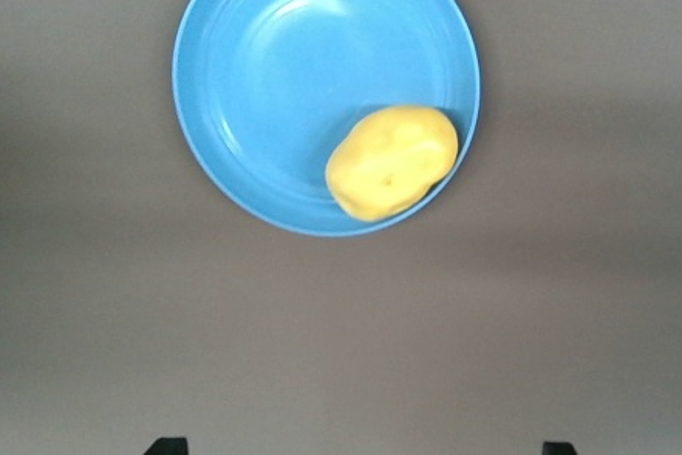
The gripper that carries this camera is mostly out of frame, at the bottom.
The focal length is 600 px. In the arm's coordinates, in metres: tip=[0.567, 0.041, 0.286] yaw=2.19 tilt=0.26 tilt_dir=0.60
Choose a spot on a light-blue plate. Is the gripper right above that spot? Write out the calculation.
Light-blue plate: pixel (285, 64)
Spot straight below the gripper: (390, 193)
Offset right in the picture ≈ -0.070 m
Offset up in the picture ≈ 0.077 m
Picture right, in the arm's axes = (cos(yaw), sin(yaw)) = (cos(2.19), sin(2.19)) = (-0.580, 0.814)
Picture up, in the arm's axes = (-sin(yaw), cos(yaw)) = (-0.814, -0.580)
Move = offset right * picture right + offset up * picture up = -0.070 * (-0.580, 0.814) + 0.077 * (-0.814, -0.580) = (-0.022, -0.102) m
Goal = tip + move = (0.567, 0.041) + (-0.022, -0.102) = (0.545, -0.061) m
Distance to move = sqrt((-0.022)^2 + (-0.102)^2) = 0.104 m
Lined up (within 0.02 m)? 0.104 >= 0.02, so no
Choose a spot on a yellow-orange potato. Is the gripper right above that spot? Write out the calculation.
Yellow-orange potato: pixel (392, 161)
Spot straight below the gripper: (390, 193)
Offset right in the picture ≈ 0.001 m
Offset up in the picture ≈ 0.020 m
Picture right, in the arm's axes = (cos(yaw), sin(yaw)) = (cos(2.19), sin(2.19)) = (-0.580, 0.814)
Picture up, in the arm's axes = (-sin(yaw), cos(yaw)) = (-0.814, -0.580)
Move = offset right * picture right + offset up * picture up = 0.001 * (-0.580, 0.814) + 0.020 * (-0.814, -0.580) = (-0.017, -0.011) m
Goal = tip + move = (0.567, 0.041) + (-0.017, -0.011) = (0.550, 0.030) m
Distance to move = sqrt((-0.017)^2 + (-0.011)^2) = 0.02025 m
Lined up (within 0.02 m)? 0.02025 >= 0.02, so no
